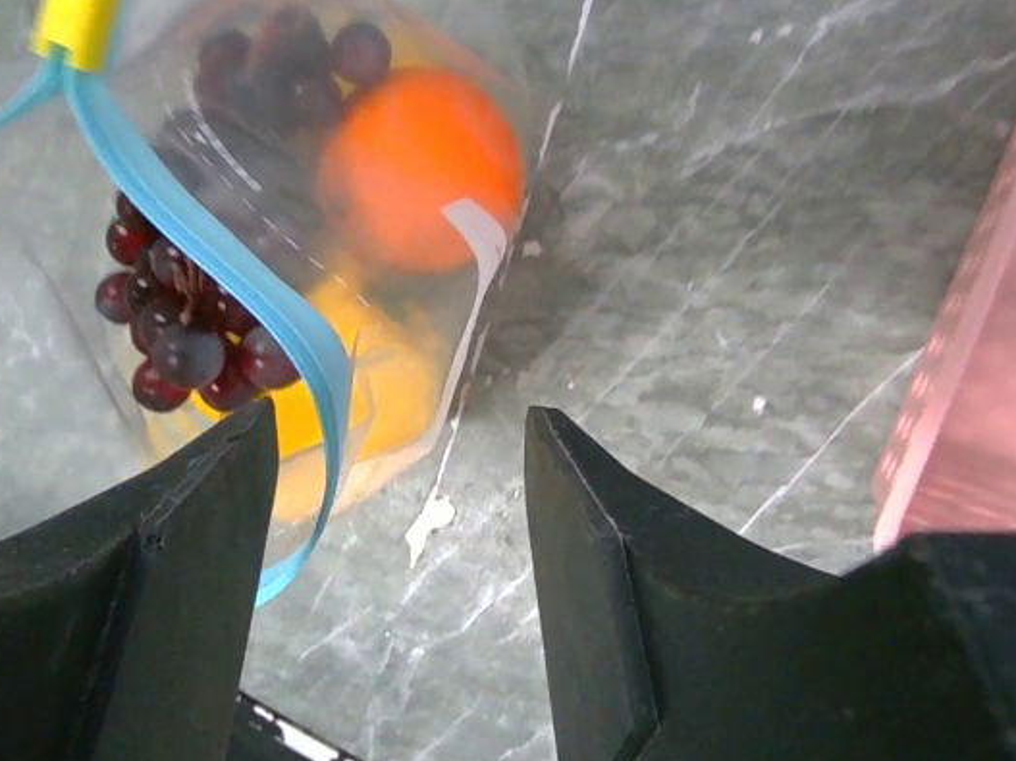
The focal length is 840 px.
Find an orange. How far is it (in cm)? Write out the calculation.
Position in the image: (421, 153)
Opposite edges: (343, 236), (501, 112)
Size in pixels = sqrt((501 - 343)^2 + (236 - 112)^2) = 201 px
Physical size ≈ 7.1 cm
Distance from the camera = focal length * physical size / size in pixels = 840 * 7.1 / 201 = 29.7 cm
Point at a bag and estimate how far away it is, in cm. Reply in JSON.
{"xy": [193, 230], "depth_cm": 14.1}
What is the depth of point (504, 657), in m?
0.37
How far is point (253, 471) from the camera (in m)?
0.13
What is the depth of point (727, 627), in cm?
4.8
